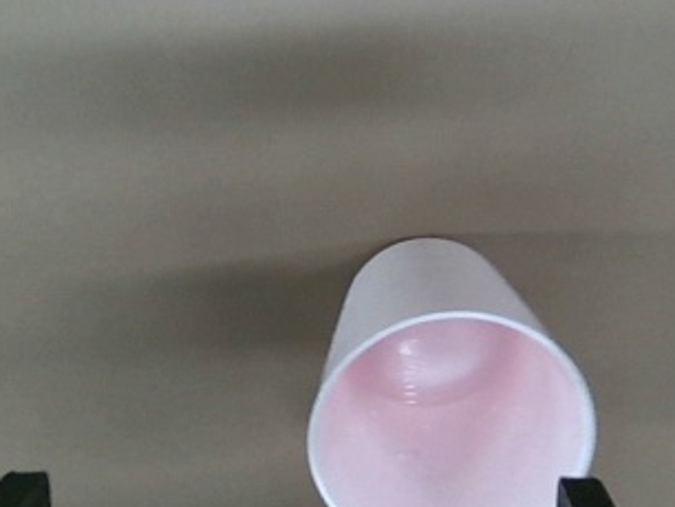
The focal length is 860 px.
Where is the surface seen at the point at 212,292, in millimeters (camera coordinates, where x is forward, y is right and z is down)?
(306, -44, 13)

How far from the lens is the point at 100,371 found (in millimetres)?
318

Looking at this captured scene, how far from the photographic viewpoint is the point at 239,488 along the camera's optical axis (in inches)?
13.31

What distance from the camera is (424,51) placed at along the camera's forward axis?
0.273 m

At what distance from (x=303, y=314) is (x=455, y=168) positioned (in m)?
0.075

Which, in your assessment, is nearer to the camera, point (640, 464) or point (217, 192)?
point (217, 192)

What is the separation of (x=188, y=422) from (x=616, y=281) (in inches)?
6.50

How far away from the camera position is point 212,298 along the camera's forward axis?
0.307 meters

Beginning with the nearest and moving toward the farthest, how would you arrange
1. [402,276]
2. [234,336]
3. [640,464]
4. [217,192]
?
[402,276] < [217,192] < [234,336] < [640,464]

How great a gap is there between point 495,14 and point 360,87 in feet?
0.162

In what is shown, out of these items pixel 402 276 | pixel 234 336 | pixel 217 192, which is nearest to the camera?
pixel 402 276

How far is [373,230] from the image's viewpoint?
0.297 meters

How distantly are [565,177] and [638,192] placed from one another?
2.6cm

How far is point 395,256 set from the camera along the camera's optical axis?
28.4 centimetres

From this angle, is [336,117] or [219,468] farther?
[219,468]

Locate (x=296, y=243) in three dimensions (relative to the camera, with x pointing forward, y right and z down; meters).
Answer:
(0.299, -0.014, -0.004)

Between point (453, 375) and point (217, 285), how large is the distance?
90mm

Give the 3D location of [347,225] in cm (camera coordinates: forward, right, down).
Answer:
(29.7, 0.4, -1.0)

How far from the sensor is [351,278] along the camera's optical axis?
0.998 feet

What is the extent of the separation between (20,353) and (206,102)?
0.117m

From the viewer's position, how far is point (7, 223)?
29.7 cm

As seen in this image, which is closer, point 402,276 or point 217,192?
point 402,276

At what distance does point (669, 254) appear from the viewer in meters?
0.301
